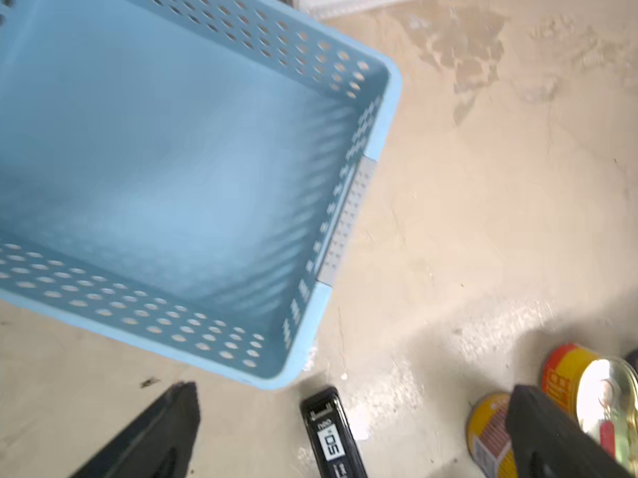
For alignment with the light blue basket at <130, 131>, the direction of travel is left.
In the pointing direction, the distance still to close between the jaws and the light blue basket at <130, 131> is 213 millimetres.
